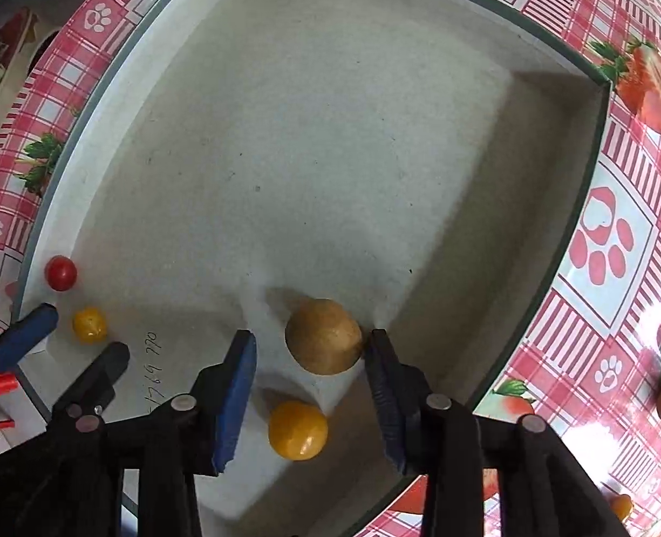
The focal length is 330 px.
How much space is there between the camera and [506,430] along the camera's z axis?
0.074 metres

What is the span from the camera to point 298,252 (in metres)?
0.134

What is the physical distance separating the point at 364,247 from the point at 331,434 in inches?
3.21

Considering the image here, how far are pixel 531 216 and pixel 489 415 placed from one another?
88mm

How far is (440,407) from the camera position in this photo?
0.256 ft

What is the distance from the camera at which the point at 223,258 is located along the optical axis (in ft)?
0.457

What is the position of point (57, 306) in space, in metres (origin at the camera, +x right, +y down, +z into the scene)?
(-0.175, 0.027, 0.160)

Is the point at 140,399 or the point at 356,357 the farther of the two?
the point at 140,399

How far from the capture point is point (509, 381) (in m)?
0.125

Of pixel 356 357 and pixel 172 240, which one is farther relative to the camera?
pixel 172 240

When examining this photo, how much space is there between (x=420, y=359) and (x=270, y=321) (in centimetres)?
6.3

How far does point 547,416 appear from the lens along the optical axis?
0.398 feet

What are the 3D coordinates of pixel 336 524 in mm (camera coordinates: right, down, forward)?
(5, 114, 116)

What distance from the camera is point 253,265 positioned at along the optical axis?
13.7 cm

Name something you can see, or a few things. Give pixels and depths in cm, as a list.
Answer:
- tray [317, 130]: 13.3 cm
- brown kiwi [324, 344]: 11.0 cm

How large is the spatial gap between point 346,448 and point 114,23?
0.262 m

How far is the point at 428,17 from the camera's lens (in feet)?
0.387
